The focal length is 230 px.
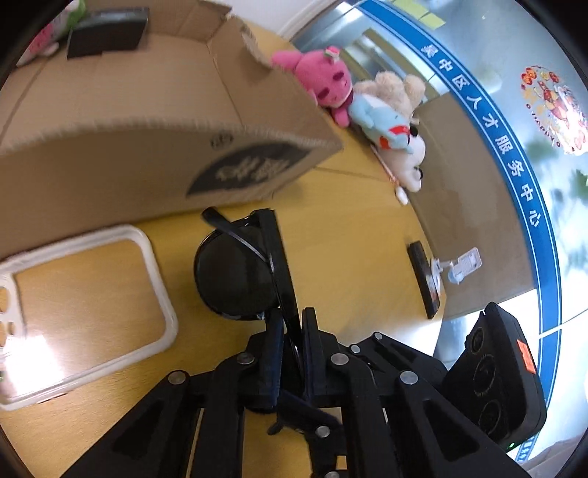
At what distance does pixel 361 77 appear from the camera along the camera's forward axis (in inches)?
23.96

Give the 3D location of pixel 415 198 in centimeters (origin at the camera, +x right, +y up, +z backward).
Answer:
(38.6, 18.1, -63.0)

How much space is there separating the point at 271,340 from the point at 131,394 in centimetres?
9.0

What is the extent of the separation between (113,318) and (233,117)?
0.716 ft

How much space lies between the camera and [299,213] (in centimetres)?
23.1

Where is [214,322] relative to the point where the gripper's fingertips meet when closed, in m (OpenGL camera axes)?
(-0.051, -0.008, -0.003)

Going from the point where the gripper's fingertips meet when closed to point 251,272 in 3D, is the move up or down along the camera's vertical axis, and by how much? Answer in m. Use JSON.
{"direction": "up", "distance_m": 0.025}

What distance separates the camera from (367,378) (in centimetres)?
6.3

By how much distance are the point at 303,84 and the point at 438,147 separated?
462 mm

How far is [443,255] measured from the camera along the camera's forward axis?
61.0 centimetres

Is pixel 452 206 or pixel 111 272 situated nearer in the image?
pixel 111 272

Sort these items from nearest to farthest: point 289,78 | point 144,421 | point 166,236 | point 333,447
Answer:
point 144,421 < point 333,447 < point 166,236 < point 289,78

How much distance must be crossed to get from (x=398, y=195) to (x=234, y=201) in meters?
0.490

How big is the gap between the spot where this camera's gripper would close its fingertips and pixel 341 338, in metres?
0.103

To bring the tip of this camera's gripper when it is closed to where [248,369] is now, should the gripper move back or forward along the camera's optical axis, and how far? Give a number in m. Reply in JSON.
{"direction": "back", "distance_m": 0.059}

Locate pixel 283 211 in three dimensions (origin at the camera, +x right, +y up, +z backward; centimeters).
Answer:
(-1.0, 4.2, -21.5)

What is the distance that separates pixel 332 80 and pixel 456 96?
0.470m

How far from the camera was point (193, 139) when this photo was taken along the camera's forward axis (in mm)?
72

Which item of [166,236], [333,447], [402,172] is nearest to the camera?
[333,447]

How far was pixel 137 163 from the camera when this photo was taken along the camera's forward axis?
0.216ft

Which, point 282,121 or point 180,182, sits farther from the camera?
point 282,121

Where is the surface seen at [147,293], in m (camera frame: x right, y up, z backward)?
(-0.085, -0.022, -0.109)

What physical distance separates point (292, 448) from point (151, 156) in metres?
0.204

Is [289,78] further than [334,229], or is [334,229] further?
[334,229]

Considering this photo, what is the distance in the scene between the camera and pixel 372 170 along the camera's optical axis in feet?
1.527

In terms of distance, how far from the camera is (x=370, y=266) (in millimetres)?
296

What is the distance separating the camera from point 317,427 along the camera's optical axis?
9.4cm
